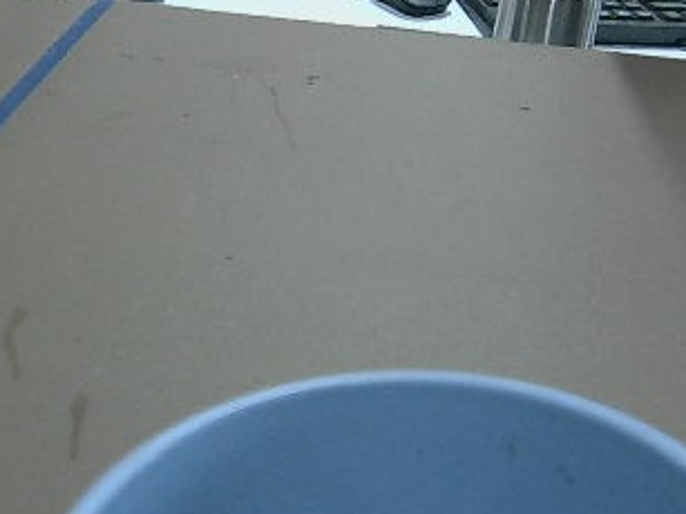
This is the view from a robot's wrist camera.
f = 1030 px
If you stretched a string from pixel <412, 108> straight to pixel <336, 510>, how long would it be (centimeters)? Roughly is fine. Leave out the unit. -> 34
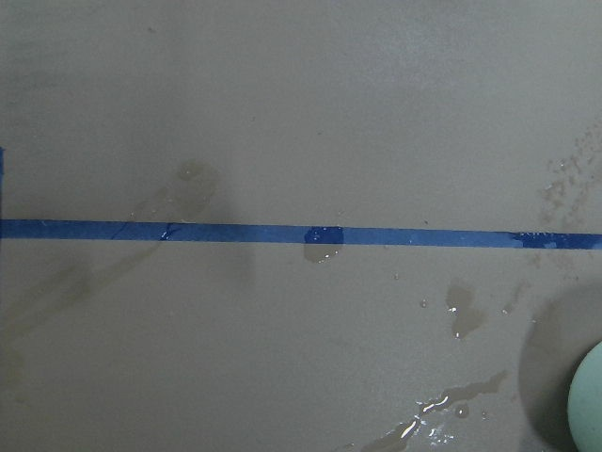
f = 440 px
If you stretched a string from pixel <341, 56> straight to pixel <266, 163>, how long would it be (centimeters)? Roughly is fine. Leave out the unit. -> 8
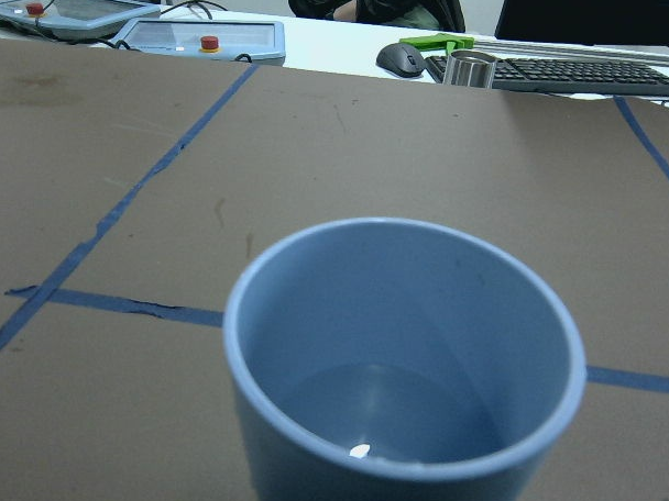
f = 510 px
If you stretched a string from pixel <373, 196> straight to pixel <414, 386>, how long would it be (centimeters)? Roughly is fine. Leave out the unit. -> 21
